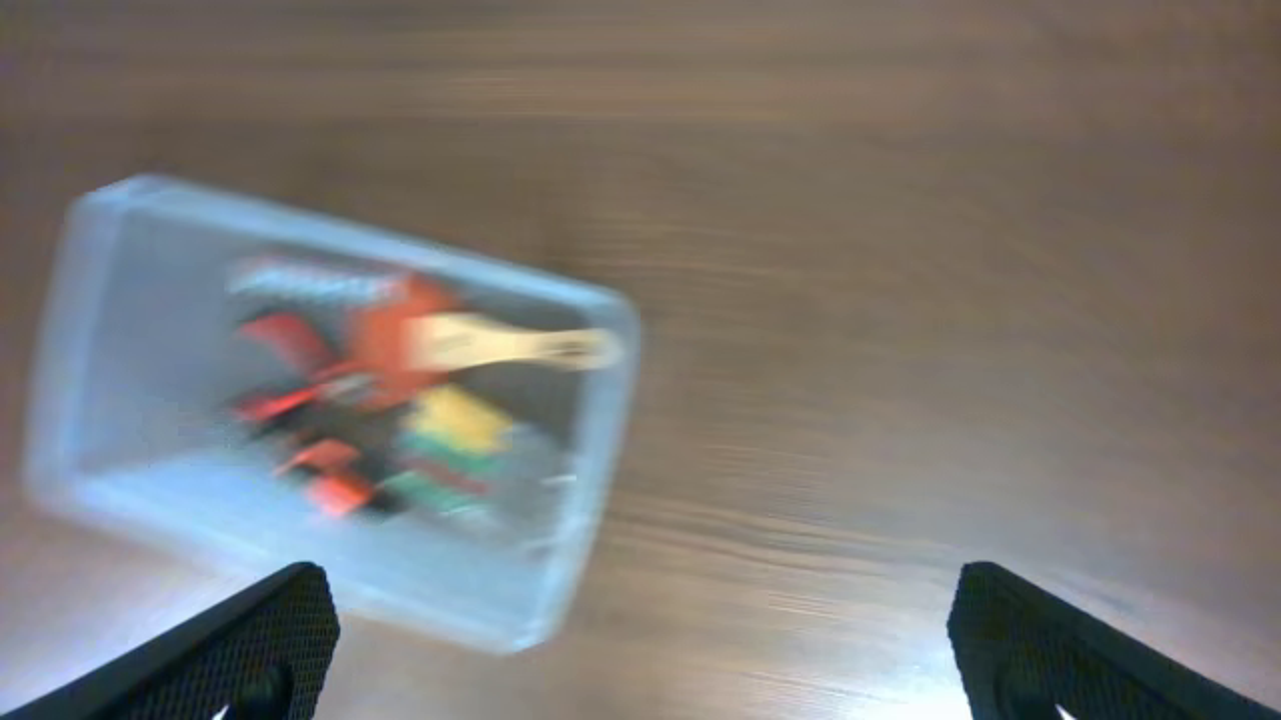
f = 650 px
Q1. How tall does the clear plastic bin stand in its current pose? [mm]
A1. In this pose, the height of the clear plastic bin is 93 mm.

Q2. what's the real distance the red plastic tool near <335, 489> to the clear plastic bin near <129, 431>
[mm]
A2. The Euclidean distance from the red plastic tool near <335, 489> to the clear plastic bin near <129, 431> measures 174 mm.

